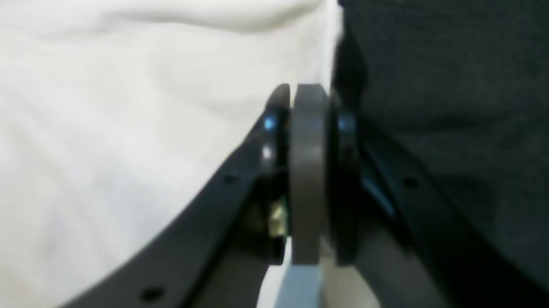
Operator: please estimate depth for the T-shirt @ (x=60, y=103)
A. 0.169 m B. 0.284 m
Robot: A
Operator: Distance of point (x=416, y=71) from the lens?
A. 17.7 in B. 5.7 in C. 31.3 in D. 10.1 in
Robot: B
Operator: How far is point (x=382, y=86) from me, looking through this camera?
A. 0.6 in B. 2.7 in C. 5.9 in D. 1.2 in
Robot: C
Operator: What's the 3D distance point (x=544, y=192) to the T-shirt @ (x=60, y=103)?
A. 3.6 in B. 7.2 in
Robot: B
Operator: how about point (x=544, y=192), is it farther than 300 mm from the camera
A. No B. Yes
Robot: A
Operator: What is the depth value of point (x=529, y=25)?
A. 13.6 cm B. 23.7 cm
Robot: A
